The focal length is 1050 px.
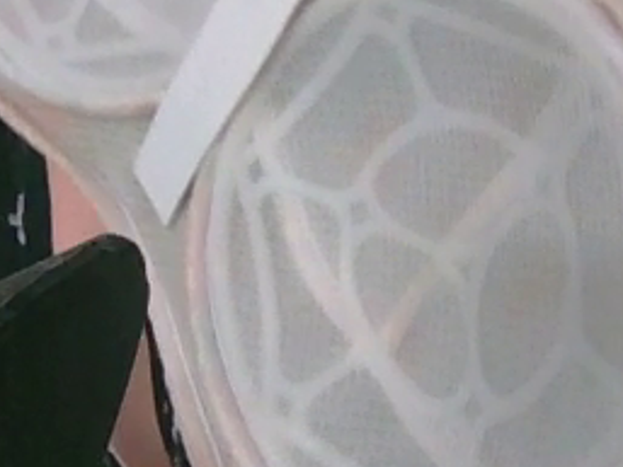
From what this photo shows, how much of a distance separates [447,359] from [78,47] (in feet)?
0.474

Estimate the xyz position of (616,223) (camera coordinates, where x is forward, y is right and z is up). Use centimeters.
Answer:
(20.4, 6.1, 0.2)

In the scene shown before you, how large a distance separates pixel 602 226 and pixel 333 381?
0.092 meters

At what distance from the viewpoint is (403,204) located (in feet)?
0.849

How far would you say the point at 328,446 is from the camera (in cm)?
27.2

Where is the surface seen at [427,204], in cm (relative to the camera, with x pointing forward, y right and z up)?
(25.4, 2.9, 0.7)

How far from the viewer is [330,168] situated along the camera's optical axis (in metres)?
0.270

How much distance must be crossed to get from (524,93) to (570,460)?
78 millimetres

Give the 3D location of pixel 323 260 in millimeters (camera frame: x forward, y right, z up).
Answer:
(276, 4, -6)

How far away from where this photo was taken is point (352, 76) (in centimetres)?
25.7

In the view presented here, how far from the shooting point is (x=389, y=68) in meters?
0.249

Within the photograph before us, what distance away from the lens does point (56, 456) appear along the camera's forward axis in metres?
0.127

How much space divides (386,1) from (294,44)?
0.030 m

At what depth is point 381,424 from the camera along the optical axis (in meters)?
0.266

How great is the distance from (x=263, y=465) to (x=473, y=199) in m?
0.088

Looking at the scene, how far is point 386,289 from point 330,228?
22 mm

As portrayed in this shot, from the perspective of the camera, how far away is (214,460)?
0.289m

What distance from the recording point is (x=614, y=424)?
202 mm
